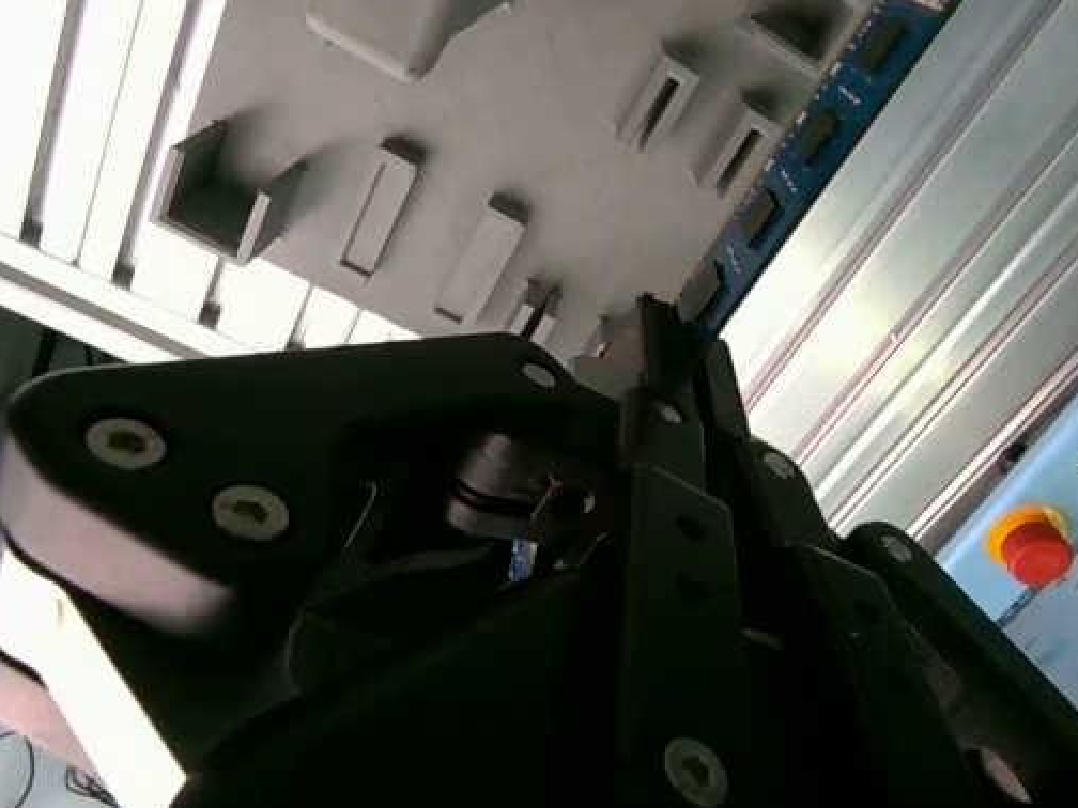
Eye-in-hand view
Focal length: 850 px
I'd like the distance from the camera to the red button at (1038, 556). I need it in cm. 38.0 centimetres.
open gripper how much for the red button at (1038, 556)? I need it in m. 0.028 metres.
